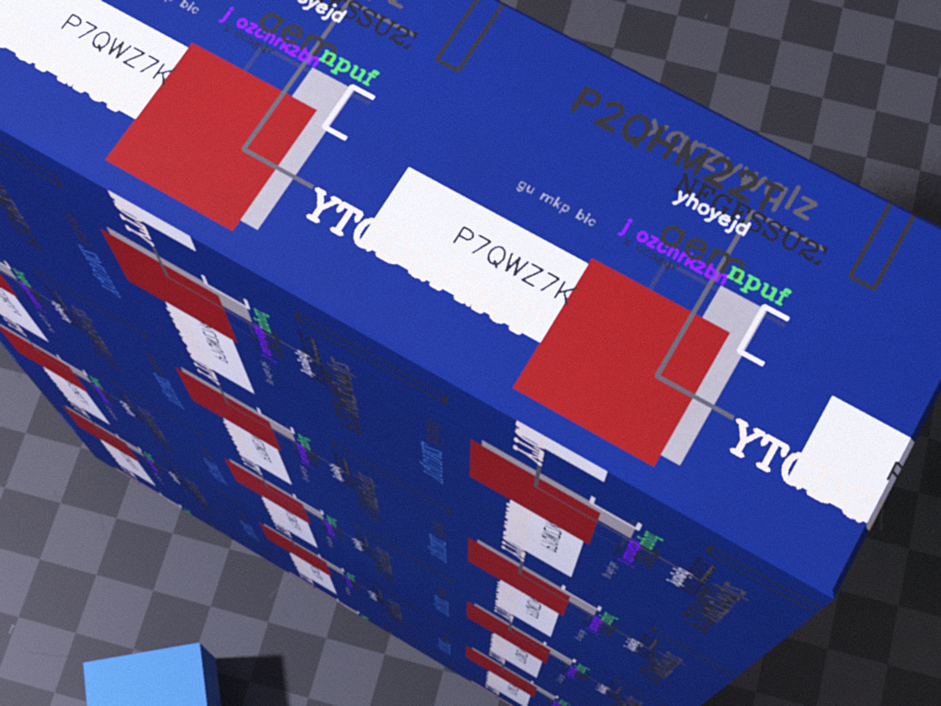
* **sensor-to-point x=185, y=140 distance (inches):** 8.5
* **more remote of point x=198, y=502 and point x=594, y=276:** point x=198, y=502
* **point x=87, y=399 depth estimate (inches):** 15.5
